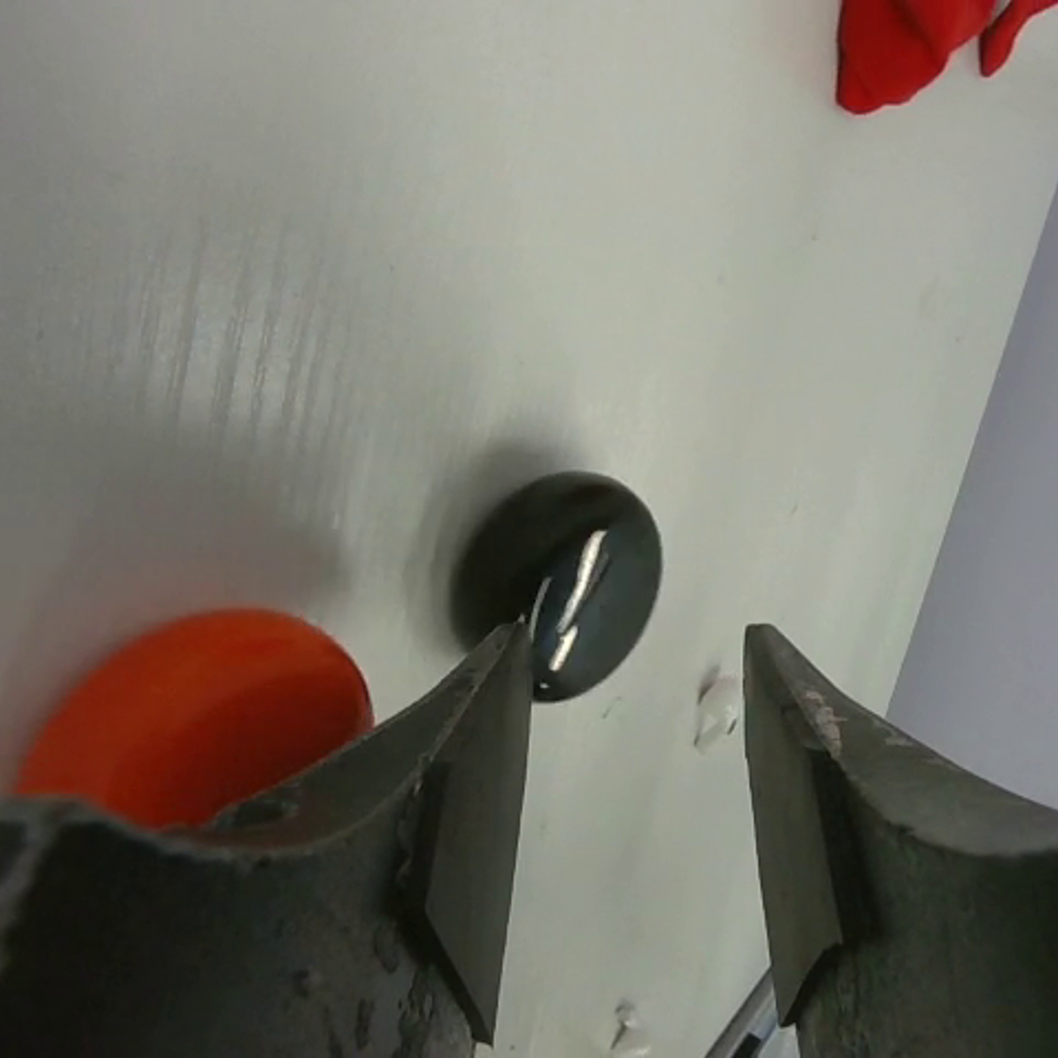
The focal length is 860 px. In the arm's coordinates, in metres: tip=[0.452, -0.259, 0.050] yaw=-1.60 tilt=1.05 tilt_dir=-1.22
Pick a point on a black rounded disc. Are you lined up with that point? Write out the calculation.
Black rounded disc: pixel (563, 560)
Going straight down, the gripper lands at: (543, 603)
Gap right in the picture ≈ 0.005 m
Gap up in the picture ≈ 0.007 m
Picture right, in the arm's axes = (cos(yaw), sin(yaw)) = (cos(-1.60), sin(-1.60)) = (-0.029, -1.000)
Picture up, in the arm's axes = (-sin(yaw), cos(yaw)) = (1.000, -0.029)
Move = gap right × picture right + gap up × picture up = 0.005 × (-0.029, -1.000) + 0.007 × (1.000, -0.029) = (0.007, -0.005) m
New position = tip + move = (0.452, -0.259) + (0.007, -0.005) = (0.459, -0.264) m
Length of the move = √(0.007² + (-0.005)²) = 0.009 m
Lined up (within 0.02 m)? 0.009 < 0.02, so yes
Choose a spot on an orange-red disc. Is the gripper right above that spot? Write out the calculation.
Orange-red disc: pixel (221, 704)
Going straight down, the gripper lands at: (543, 603)
Gap right in the picture ≈ -0.060 m
Gap up in the picture ≈ 0.021 m (measured in the arm's xy plane; from this camera angle, the point appears below the landing spot)
Picture right, in the arm's axes = (cos(yaw), sin(yaw)) = (cos(-1.60), sin(-1.60)) = (-0.029, -1.000)
Picture up, in the arm's axes = (-sin(yaw), cos(yaw)) = (1.000, -0.029)
Move = gap right × picture right + gap up × picture up = -0.060 × (-0.029, -1.000) + 0.021 × (1.000, -0.029) = (0.023, 0.059) m
New position = tip + move = (0.452, -0.259) + (0.023, 0.059) = (0.475, -0.200) m
Length of the move = √(0.023² + 0.059²) = 0.063 m
Lined up (within 0.02 m)? 0.063 ≥ 0.02, so no
